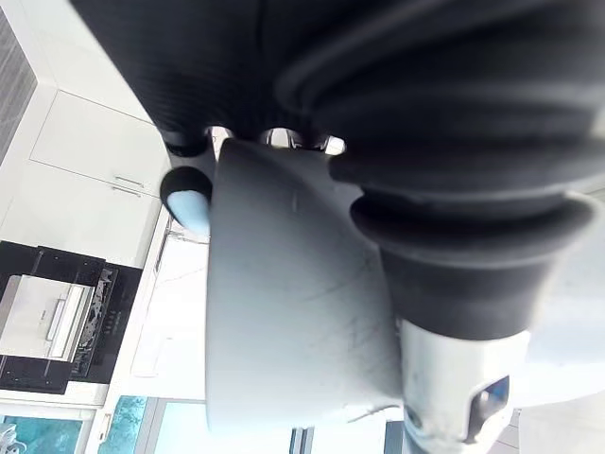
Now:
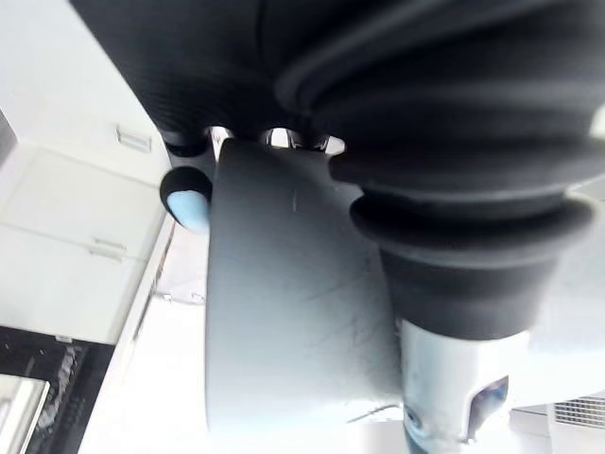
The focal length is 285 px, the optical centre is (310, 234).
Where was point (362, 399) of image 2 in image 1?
moved
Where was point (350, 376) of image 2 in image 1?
moved
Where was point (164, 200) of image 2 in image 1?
on the gripper
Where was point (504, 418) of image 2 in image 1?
on the gripper
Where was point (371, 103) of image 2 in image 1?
on the gripper
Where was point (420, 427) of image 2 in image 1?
on the gripper
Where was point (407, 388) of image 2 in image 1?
on the gripper
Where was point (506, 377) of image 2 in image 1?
on the gripper
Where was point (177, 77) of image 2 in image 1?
on the gripper
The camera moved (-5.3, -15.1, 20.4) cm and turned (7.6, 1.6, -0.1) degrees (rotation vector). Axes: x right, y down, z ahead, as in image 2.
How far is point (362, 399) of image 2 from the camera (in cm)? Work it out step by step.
Same point in image 1: it moved, so can't triangulate
Depth by eye: about 8.1 cm
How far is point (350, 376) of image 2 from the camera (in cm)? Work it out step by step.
Same point in image 1: it moved, so can't triangulate
Depth by eye: about 8.0 cm
